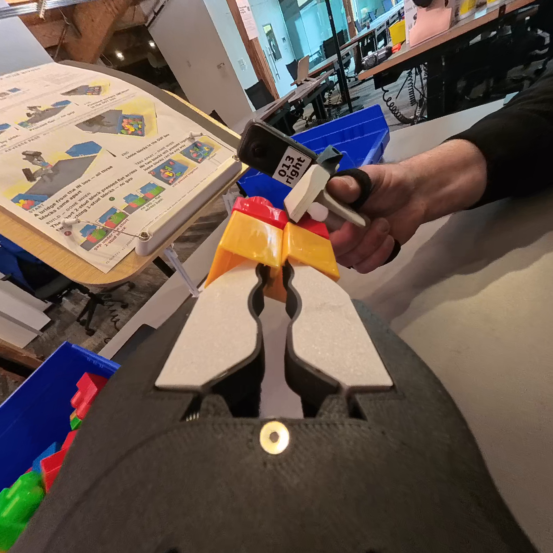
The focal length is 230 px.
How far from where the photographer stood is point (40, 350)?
2580 mm

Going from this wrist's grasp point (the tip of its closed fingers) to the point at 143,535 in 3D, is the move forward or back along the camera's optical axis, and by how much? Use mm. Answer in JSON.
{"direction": "back", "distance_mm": 105}

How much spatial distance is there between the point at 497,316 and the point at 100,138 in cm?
52.3

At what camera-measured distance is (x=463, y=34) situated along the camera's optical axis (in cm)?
114.1

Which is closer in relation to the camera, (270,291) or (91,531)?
(91,531)

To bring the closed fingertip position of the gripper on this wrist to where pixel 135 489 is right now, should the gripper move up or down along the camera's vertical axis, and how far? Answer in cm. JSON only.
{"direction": "down", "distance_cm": 4.9}

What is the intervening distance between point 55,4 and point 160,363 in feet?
18.246

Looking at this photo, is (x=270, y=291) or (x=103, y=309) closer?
(x=270, y=291)

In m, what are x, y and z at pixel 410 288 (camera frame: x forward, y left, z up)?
(0.275, -0.159, -0.014)

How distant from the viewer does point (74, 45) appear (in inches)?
193.25

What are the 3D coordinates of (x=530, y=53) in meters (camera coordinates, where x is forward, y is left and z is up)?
(1.470, -1.609, 1.416)

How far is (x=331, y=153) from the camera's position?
18.7 cm

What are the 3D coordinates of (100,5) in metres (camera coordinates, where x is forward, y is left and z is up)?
(4.145, 3.141, 4.834)

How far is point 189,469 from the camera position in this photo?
0.146 ft

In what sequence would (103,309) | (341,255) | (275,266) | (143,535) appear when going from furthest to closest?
(103,309) > (341,255) > (275,266) > (143,535)

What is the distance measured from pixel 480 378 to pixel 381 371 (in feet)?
0.636

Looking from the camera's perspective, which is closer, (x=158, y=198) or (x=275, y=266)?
(x=275, y=266)

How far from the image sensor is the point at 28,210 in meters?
0.263

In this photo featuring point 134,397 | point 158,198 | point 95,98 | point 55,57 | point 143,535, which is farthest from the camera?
point 55,57

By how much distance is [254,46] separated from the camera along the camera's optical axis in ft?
11.596

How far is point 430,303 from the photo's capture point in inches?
9.94

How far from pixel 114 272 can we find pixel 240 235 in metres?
0.217

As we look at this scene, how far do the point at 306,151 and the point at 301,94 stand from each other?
3.179 metres

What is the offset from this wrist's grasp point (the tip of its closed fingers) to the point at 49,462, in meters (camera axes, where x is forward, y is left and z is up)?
(0.114, 0.251, -0.216)

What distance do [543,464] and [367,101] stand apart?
4.741 m

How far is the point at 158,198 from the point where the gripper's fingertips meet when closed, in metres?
0.251

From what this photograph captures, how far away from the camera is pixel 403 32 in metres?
1.470
